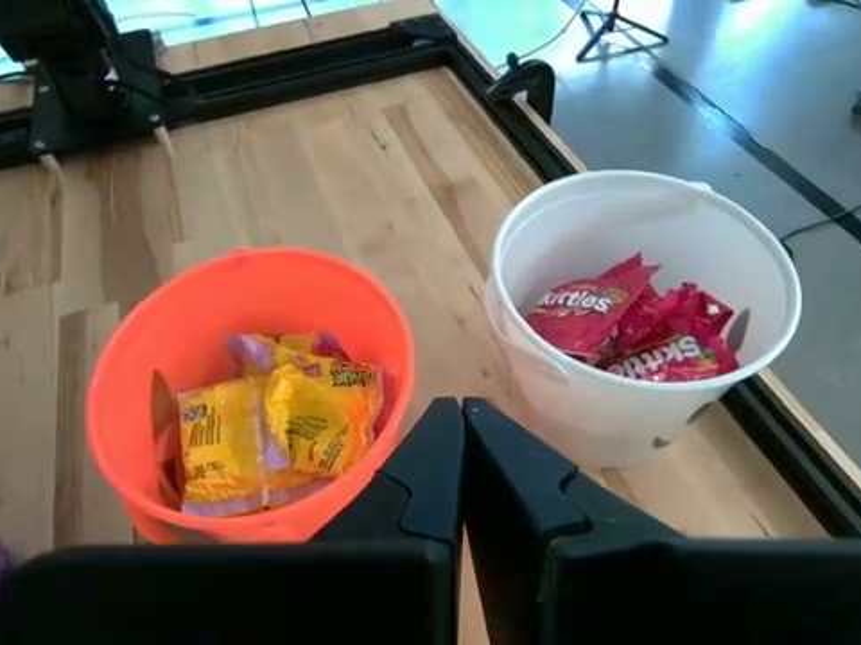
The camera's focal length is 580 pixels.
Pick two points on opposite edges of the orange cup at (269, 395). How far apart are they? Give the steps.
True size ~ 13.9 cm
Edges: (88, 395), (411, 395)
Size in the image = 411 - 88 = 323 px
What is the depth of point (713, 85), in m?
2.160
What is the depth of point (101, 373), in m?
0.257
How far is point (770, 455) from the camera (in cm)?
34.0
